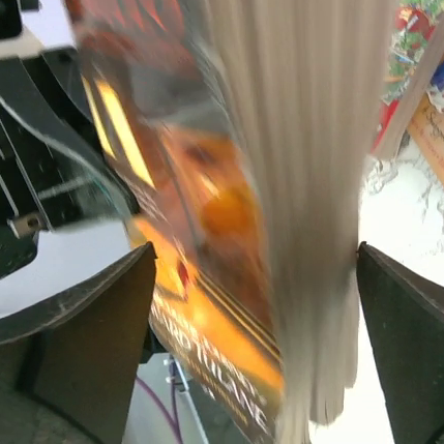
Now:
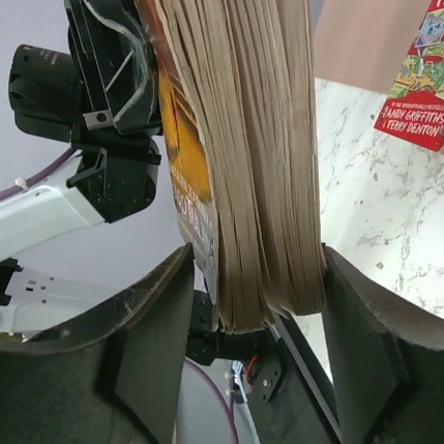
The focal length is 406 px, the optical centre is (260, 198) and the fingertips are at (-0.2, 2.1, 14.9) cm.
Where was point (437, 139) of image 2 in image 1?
[370, 140]
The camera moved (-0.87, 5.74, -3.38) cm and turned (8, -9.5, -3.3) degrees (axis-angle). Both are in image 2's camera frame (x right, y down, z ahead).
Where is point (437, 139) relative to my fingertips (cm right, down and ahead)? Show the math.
In image 1: (370, 140)
Lens distortion: small
Without the rotation = (370, 140) rotated by (-8, 9.5, 3.3) degrees = (447, 204)
Parallax in y = 204 - 139 = 65 px
Pixels from centre = 204 - 198 = 6 px
Depth = (focal length × move down - pixels from centre × move ahead) / parallax = (406 × 5.74 - 6 × (-3.38)) / 65 = (2330.44 - (-20.28)) / 65 = 2350.72 / 65 = 36.2 cm
Right of the camera = (x - centre x) × depth / focal length = (437 - 260) × 36.2 / 406 = 15.8 cm
Down from the camera = (y - centre y) × depth / focal length = (139 - 198) × 36.2 / 406 = -5.3 cm
From the fingertips = (right, down, depth) - fingertips = (15.8, -5.3, 36.2) - (-0.2, 2.1, 14.9) = (16.0, -7.4, 21.3) cm
Between the fingers? no
